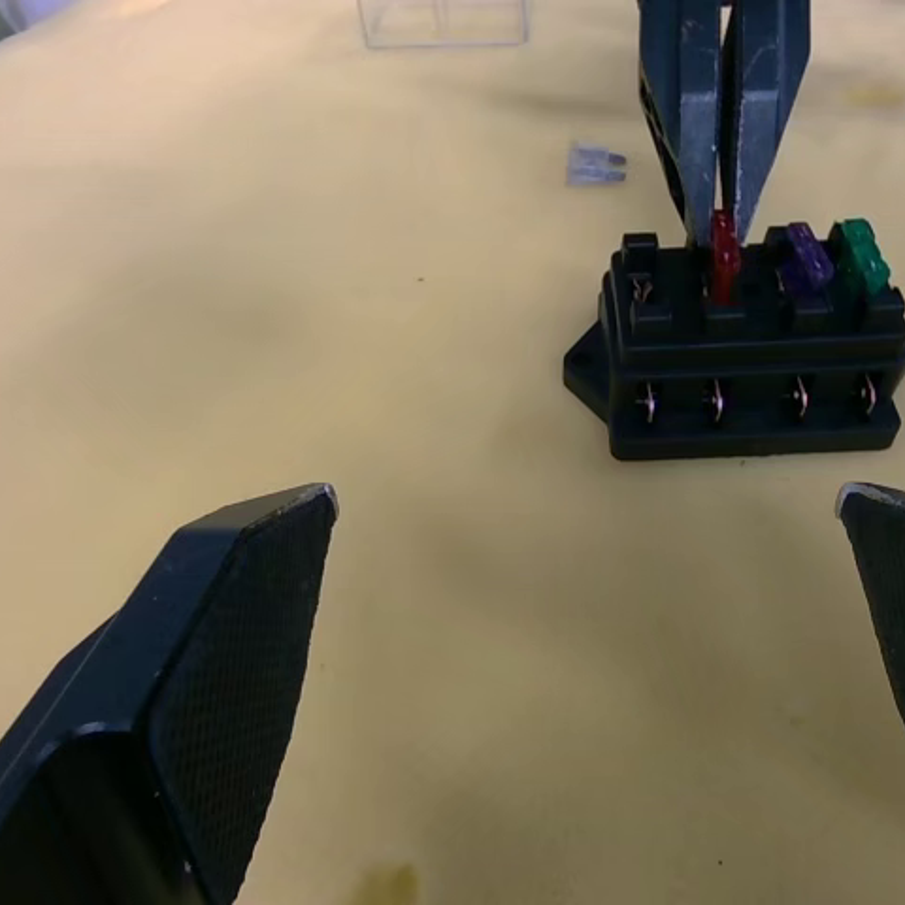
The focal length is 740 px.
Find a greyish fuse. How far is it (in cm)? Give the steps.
Pixel: (594, 166)
Edges: (568, 164), (625, 164)
Size in pixels = 625 - 568 = 57 px
Actual size: about 1.7 cm
Distance from the camera = focal length * actual size / size in pixels = 740 * 1.7 / 57 = 22.1 cm
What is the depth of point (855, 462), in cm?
15.8
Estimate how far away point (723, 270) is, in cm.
15.0
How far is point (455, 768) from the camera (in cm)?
11.6
